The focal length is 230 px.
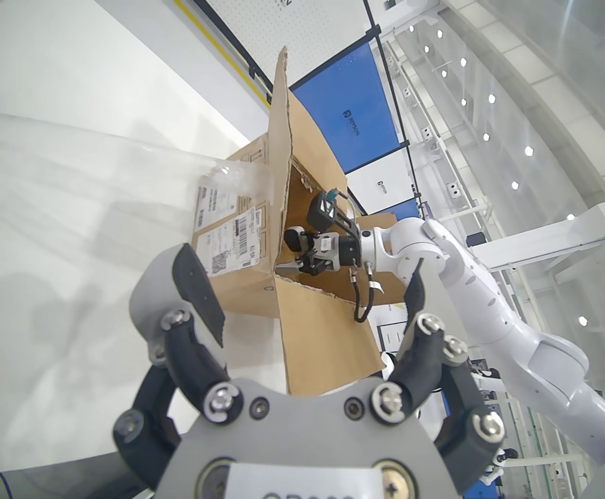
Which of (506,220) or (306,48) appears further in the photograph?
(506,220)

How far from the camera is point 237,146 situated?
0.527m

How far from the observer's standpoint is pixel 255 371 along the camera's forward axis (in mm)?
377

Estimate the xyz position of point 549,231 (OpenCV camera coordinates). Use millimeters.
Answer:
(4300, -321, 3740)

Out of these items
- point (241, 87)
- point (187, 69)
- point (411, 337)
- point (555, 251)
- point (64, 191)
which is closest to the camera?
point (411, 337)

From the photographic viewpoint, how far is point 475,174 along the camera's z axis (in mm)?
5415

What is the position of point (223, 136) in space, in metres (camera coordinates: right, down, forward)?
(-0.187, -0.249, 0.491)

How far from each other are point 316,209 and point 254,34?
229.7 cm

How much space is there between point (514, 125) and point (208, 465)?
656.1cm

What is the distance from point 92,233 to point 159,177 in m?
0.130

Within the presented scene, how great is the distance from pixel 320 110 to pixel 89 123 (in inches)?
100.03

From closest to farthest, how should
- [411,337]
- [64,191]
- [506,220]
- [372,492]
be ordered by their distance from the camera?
[372,492] → [411,337] → [64,191] → [506,220]

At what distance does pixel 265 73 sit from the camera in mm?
2046

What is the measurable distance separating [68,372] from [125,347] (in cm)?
5.1

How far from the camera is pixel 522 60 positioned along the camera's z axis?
372.5 cm

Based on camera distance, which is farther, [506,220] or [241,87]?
[506,220]

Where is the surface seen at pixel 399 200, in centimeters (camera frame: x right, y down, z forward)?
(153.8, -83.0, 379.5)

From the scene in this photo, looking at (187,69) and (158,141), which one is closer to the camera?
(158,141)

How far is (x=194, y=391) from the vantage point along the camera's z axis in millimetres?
66

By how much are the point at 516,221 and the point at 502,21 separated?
13.472 feet

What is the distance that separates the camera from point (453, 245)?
0.338 meters

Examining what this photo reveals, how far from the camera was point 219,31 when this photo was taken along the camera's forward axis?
5.728ft

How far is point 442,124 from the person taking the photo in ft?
18.706
